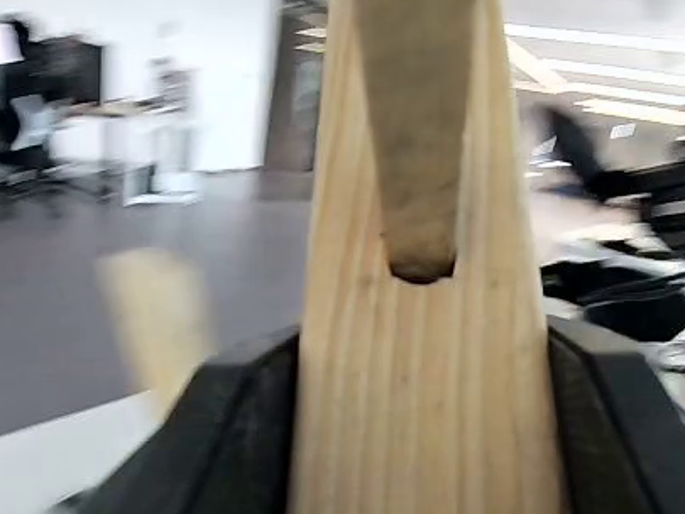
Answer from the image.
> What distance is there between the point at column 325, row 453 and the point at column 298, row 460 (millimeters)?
I'd say 4 mm.
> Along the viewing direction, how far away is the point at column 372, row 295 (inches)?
Around 3.4 in.
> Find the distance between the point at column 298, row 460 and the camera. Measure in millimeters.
Looks like 76 mm.
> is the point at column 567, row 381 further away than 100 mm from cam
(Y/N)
N.
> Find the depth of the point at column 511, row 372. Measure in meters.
Approximately 0.076 m.
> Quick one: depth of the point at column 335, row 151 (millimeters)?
It's roughly 102 mm from the lens.
